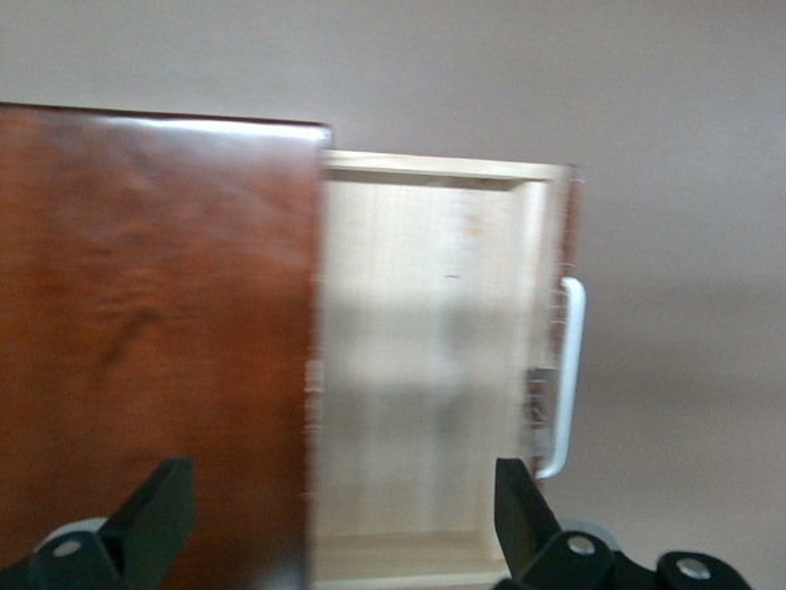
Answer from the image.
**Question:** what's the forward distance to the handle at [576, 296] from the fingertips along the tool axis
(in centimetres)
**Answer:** Around 21.8 cm to go.

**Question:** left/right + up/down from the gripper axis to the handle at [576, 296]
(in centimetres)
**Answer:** Move 15.6 cm right and 2.8 cm up.

